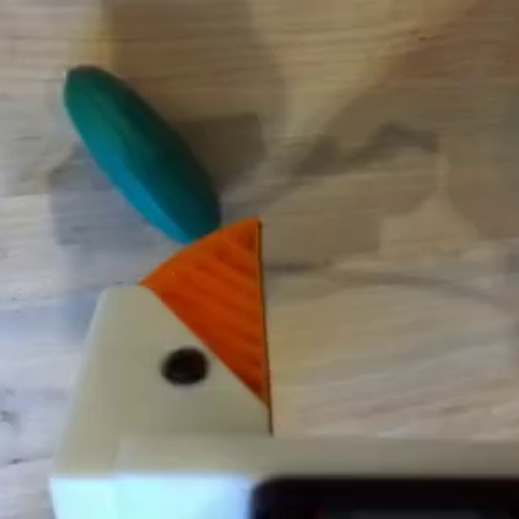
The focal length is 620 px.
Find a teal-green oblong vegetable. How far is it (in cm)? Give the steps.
Position in the image: (138, 150)
Edges: (109, 179), (169, 124)
Apparent size = √((169 − 109)² + (179 − 124)²) = 81 px
True size ≈ 3.3 cm
Depth = focal length × true size / apparent size = 620 × 3.3 / 81 = 25.3 cm
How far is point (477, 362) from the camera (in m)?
0.380
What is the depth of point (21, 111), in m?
0.254
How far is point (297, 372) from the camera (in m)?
0.340
